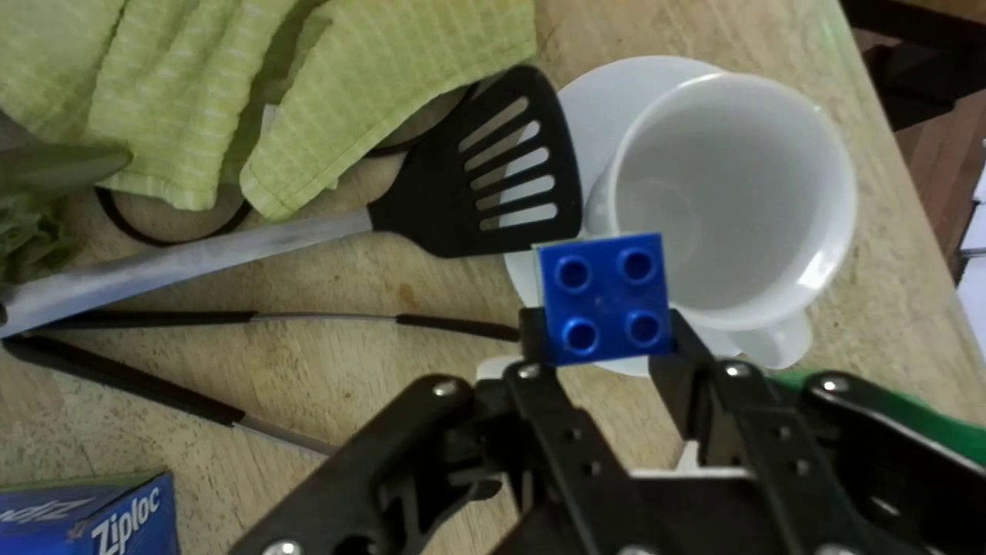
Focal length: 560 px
Question: Counting pixel columns from the left edge, does the white mug come before the middle column?
Answer: no

Question: If depth keying removed only the more distant of the white mug and the blue block at <605, 300>, would the blue block at <605, 300> disappear from the picture?
Answer: no

Question: Suppose you stand behind the camera facing the same way. Which shoulder, left or right, is the white mug farther from?
Answer: left

